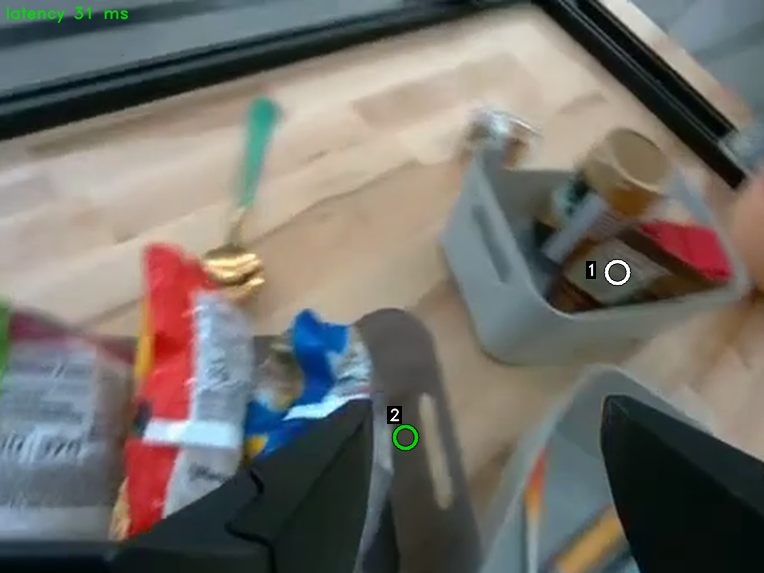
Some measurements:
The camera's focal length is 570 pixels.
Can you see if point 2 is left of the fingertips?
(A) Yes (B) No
A
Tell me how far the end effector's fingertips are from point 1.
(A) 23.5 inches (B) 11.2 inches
B
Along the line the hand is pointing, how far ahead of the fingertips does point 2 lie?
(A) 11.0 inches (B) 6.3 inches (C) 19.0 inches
B
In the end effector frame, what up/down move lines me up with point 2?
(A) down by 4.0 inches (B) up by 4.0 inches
A
